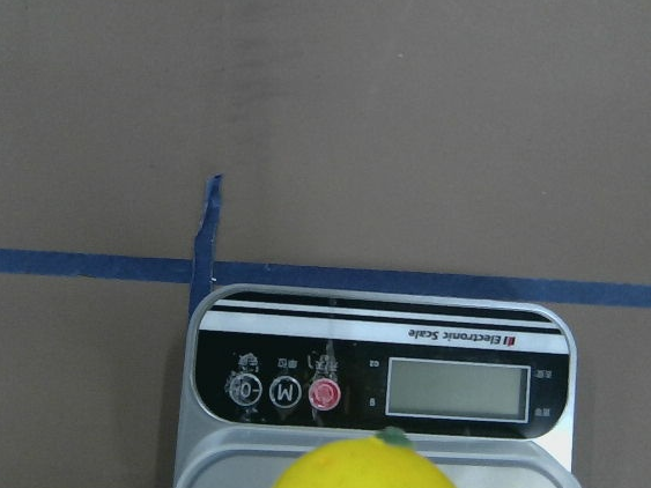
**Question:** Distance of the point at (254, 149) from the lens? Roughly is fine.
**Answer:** Its depth is about 22 centimeters.

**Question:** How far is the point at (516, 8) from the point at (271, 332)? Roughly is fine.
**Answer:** Close to 17 centimeters.

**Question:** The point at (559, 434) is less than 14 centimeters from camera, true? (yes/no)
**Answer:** No

